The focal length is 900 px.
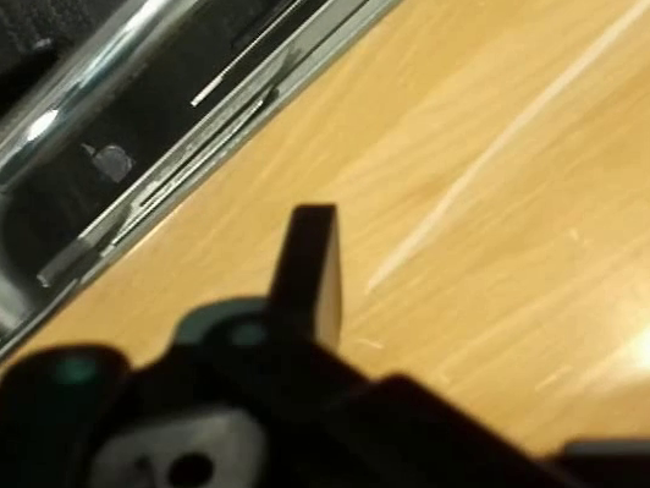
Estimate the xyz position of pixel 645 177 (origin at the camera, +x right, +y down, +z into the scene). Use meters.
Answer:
(0.124, -0.025, 0.334)

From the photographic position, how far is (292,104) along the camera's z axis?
0.35m

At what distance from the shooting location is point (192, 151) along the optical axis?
376 mm

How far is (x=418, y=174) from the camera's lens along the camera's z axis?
13.76 inches

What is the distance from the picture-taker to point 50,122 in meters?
0.41

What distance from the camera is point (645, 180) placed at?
1.098 ft

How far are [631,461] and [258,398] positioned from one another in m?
0.04

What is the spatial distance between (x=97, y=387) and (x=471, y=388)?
0.29 m

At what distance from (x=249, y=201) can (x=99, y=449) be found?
0.27 metres

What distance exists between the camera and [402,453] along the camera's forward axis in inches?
3.37

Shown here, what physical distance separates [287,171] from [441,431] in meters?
0.27

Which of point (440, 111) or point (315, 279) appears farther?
point (440, 111)

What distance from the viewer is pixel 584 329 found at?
0.36 meters

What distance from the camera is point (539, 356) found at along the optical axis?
0.37 m

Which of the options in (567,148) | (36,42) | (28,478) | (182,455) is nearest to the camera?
(28,478)

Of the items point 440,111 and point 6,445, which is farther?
point 440,111

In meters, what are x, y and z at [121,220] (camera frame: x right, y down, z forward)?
(-0.083, -0.010, 0.388)

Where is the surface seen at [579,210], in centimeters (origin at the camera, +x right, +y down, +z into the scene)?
(10.0, -1.3, 34.3)

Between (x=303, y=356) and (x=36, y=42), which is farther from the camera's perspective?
(x=36, y=42)

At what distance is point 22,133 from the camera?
1.343 ft

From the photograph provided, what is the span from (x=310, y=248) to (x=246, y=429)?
3.6 cm

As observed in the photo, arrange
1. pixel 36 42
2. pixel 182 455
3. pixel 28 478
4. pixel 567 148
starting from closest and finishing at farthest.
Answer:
pixel 28 478 → pixel 182 455 → pixel 567 148 → pixel 36 42

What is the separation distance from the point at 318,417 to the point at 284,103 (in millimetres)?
266
